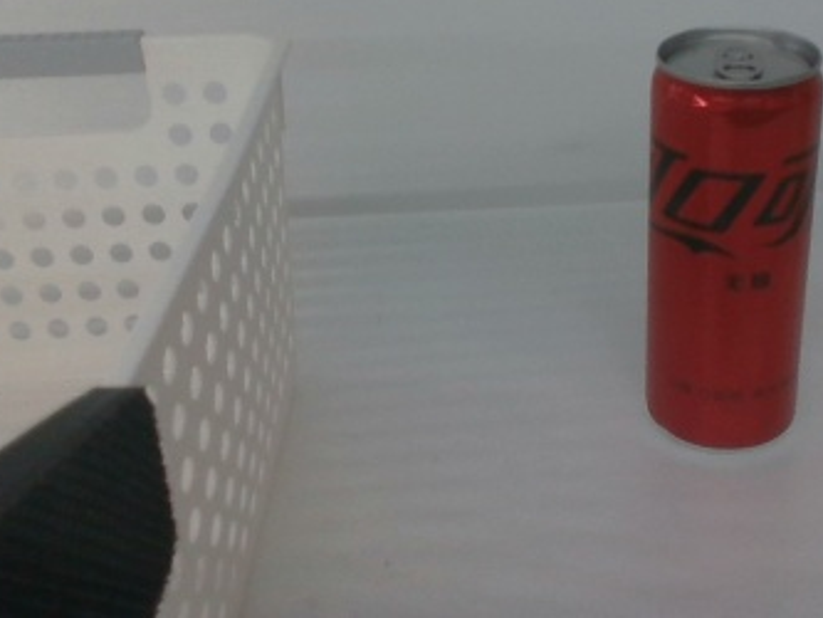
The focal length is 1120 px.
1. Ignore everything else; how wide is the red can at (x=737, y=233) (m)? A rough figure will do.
Approximately 0.05 meters.
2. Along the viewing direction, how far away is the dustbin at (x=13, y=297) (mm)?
427 millimeters or so.
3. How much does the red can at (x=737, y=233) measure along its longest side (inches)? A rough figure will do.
It comes to about 6 inches.
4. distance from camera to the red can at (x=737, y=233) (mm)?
The camera is 354 millimeters from the red can at (x=737, y=233).
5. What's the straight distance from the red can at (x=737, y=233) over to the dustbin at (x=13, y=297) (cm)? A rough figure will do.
Straight line: 28 centimeters.
